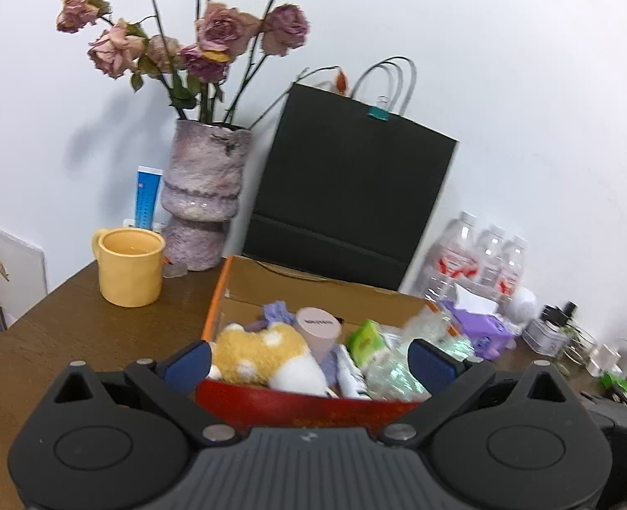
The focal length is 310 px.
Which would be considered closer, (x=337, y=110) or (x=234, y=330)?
(x=234, y=330)

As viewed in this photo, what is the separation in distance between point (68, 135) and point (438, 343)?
32.79 inches

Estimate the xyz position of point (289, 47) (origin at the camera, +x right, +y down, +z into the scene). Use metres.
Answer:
(-0.030, -0.267, 0.332)

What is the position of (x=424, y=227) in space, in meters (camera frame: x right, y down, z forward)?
(0.167, -0.042, 0.444)

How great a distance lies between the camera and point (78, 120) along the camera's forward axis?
19.59 inches

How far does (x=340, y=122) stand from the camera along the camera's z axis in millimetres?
403

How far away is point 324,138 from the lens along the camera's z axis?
1.346 feet

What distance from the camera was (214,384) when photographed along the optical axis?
219 mm

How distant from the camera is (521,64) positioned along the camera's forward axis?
1.428 ft

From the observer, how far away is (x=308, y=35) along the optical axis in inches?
17.65

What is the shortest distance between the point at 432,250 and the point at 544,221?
0.966 ft

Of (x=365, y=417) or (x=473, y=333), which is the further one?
(x=473, y=333)

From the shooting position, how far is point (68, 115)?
49.2 cm

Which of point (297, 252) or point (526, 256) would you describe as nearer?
point (297, 252)

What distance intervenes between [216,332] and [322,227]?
8.42 inches

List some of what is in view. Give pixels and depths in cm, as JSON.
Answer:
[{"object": "yellow mug", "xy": [129, 267], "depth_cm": 33.5}]

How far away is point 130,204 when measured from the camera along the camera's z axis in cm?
56.8

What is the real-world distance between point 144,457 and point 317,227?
1.366 feet
